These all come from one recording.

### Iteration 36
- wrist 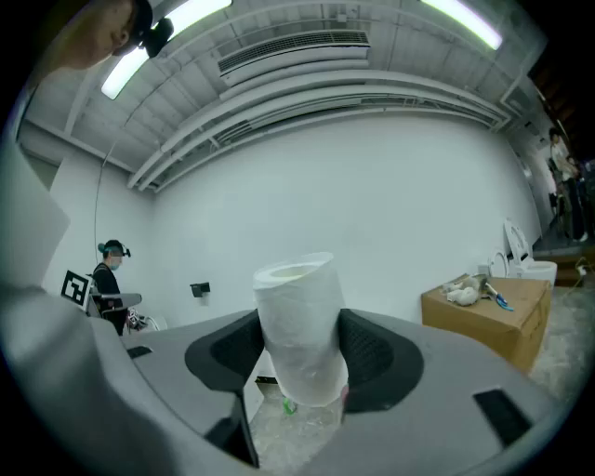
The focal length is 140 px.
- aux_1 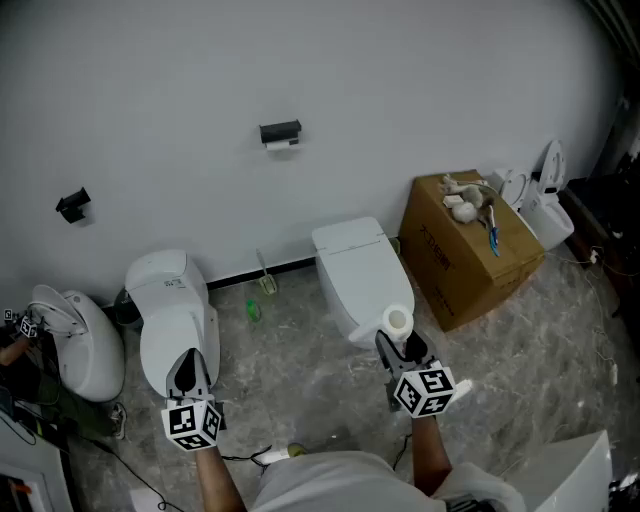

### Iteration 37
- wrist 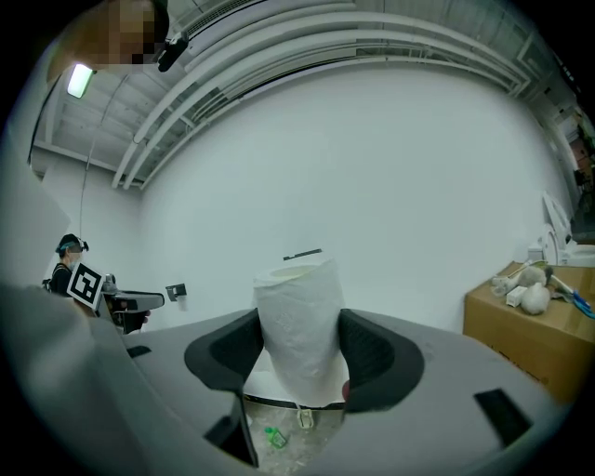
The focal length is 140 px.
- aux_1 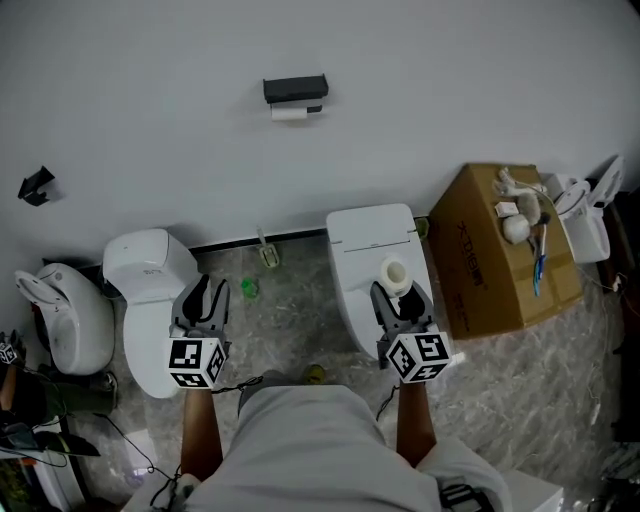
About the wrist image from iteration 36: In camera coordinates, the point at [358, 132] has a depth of 1.196 m.

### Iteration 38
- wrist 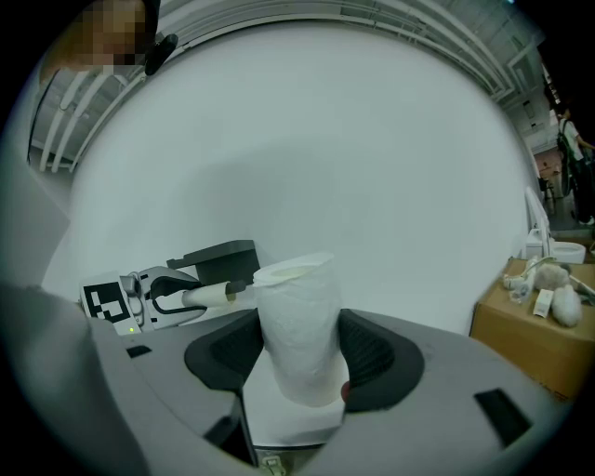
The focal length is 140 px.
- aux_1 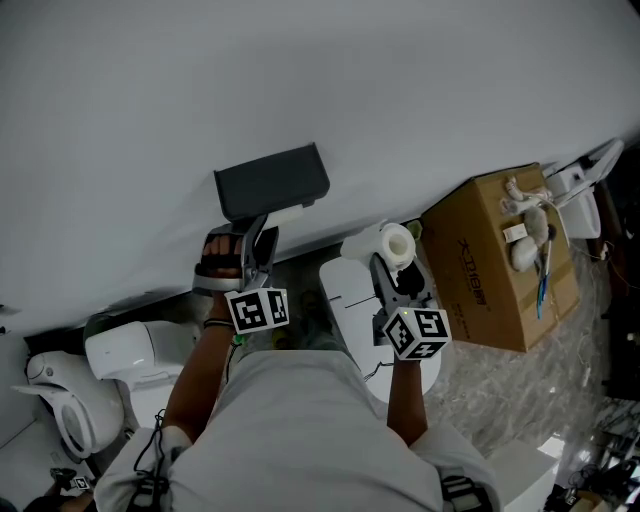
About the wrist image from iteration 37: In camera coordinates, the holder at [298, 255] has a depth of 0.724 m.
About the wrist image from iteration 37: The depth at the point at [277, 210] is 0.783 m.
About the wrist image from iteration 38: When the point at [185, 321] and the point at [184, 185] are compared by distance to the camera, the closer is the point at [185, 321].
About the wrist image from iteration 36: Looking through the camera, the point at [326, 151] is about 1.221 m away.
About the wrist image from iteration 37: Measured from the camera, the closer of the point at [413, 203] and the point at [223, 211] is the point at [413, 203].
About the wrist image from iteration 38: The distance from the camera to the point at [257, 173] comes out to 0.310 m.
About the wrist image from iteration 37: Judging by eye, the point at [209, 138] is 1.025 m from the camera.
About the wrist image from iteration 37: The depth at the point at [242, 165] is 0.882 m.
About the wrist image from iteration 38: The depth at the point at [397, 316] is 0.310 m.
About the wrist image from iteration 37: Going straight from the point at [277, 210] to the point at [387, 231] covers 0.594 m.
